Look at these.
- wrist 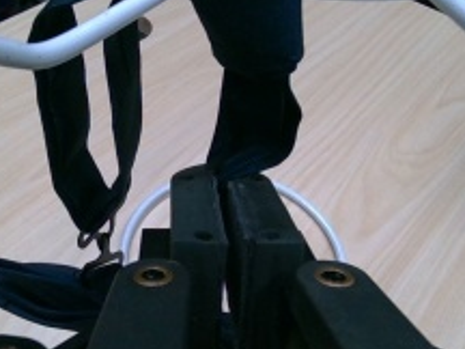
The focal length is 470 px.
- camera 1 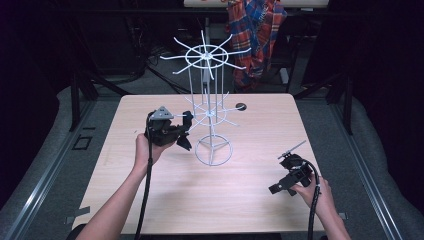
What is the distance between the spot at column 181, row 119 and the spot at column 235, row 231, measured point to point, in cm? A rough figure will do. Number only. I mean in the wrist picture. 27
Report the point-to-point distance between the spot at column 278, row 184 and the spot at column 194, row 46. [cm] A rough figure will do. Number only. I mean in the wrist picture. 17
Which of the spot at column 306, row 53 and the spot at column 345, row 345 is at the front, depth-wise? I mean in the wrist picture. spot at column 345, row 345
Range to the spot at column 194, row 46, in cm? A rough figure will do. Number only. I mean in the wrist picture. 42
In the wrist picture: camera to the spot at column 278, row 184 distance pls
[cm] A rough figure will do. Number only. 32
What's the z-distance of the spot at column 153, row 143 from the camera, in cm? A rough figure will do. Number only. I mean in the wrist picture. 34
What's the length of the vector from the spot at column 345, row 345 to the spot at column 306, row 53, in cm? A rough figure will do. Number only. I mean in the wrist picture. 40
